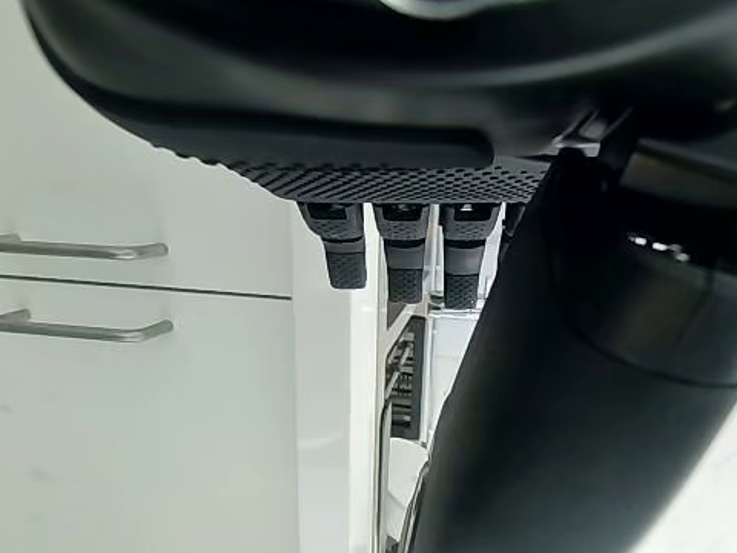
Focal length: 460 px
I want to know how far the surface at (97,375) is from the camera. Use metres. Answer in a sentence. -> In this image, the depth of the surface at (97,375) is roughly 0.435 m.
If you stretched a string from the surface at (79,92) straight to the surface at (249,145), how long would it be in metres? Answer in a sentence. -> The Euclidean distance from the surface at (79,92) to the surface at (249,145) measures 0.022 m.
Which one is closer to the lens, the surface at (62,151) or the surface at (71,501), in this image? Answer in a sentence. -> Between the surface at (62,151) and the surface at (71,501), the one closer to the camera is the surface at (62,151).
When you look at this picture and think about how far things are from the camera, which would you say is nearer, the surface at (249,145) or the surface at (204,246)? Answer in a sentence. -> Of the surface at (204,246) and the surface at (249,145), the one nearer the lens is the surface at (249,145).
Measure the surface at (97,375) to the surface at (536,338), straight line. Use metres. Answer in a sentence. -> The 3D distance between the surface at (97,375) and the surface at (536,338) comes to 0.456 m.
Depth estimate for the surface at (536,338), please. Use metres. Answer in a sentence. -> The surface at (536,338) appears at a camera distance of 0.059 m.
